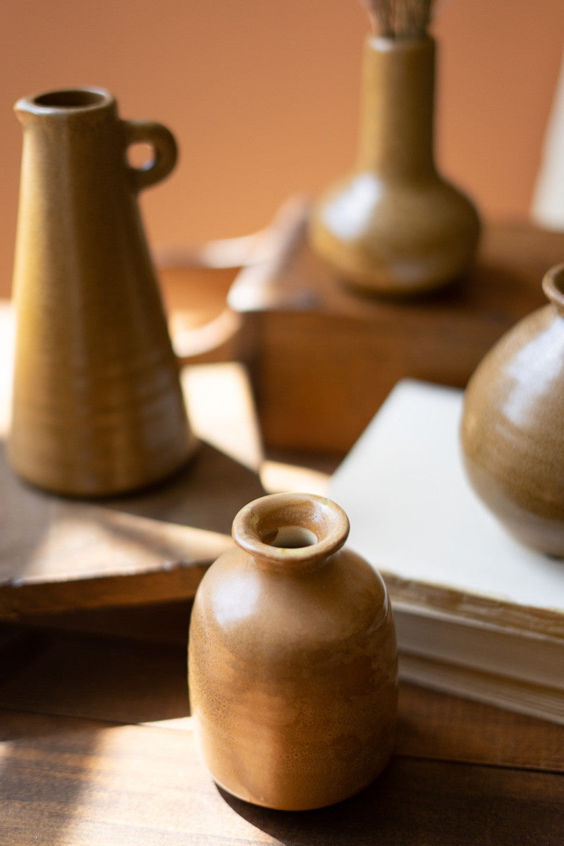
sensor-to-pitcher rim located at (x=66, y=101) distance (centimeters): 43.3
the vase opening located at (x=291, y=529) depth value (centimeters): 38.5
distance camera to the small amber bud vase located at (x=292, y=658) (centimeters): 35.6
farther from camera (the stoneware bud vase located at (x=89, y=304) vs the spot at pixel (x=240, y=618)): stoneware bud vase located at (x=89, y=304)
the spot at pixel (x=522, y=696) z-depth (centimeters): 43.4
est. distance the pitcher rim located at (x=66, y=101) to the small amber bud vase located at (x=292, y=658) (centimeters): 22.0
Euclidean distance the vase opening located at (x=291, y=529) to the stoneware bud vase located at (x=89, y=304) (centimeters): 11.7
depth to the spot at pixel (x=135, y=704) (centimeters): 43.8
